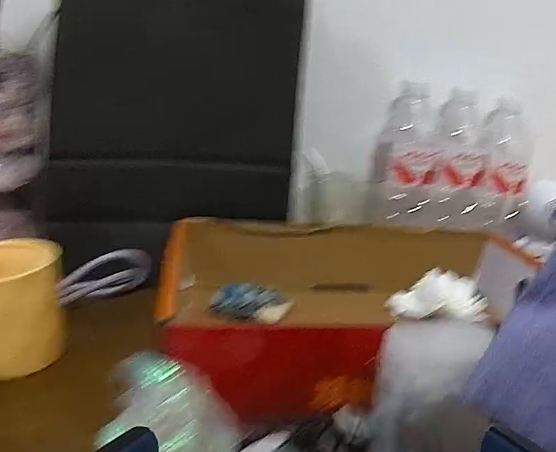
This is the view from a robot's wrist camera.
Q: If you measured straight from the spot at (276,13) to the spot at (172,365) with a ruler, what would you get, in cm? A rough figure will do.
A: Roughly 36 cm in a straight line.
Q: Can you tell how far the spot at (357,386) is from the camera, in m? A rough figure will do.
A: About 0.29 m.
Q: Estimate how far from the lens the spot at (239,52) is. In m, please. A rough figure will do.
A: Looks like 0.47 m.
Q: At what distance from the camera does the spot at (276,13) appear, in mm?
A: Looks like 463 mm.
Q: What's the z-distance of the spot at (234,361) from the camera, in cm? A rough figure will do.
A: That's 27 cm.
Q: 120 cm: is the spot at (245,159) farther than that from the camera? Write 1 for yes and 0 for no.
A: 0
